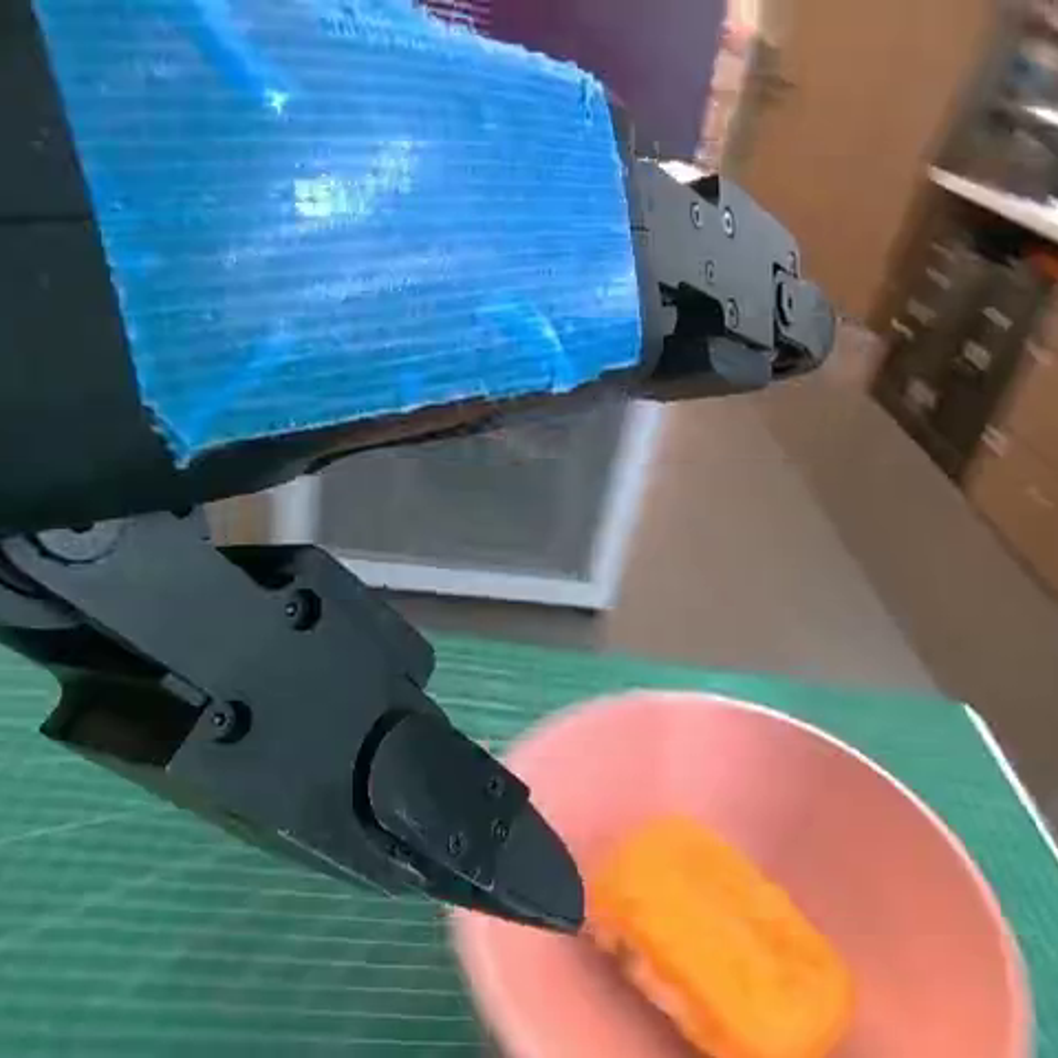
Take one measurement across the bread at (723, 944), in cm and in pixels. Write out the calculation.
Actual span ≈ 6.5 cm
Opposite edges: (659, 1009), (781, 887)
Span in pixels = √((781 - 659)² + (1009 - 887)²) = 173 px
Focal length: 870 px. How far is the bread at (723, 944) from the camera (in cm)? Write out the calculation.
Depth = focal length · actual span / span in pixels = 870 · 6.5 / 173 = 32.7 cm
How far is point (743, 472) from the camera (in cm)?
268.1
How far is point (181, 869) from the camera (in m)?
0.346
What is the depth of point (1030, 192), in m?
3.144
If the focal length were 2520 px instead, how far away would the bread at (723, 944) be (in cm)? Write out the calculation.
Depth = focal length · actual span / span in pixels = 2520 · 6.5 / 173 = 94.7 cm
